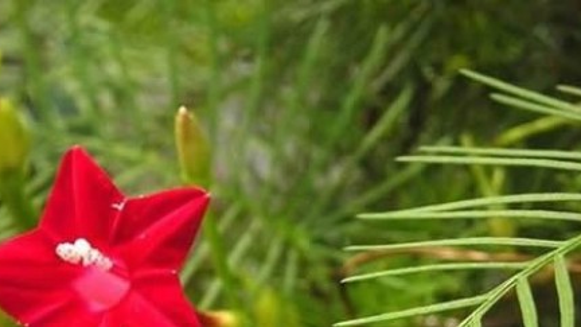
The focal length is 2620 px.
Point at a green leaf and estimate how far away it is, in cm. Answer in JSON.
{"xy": [459, 242], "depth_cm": 21.2}
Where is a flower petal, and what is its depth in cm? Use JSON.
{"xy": [22, 276], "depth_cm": 22.0}
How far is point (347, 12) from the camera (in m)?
0.289
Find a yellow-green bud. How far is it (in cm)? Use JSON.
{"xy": [192, 150], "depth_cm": 24.3}
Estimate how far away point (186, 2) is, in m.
0.299
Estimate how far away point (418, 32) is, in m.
0.278
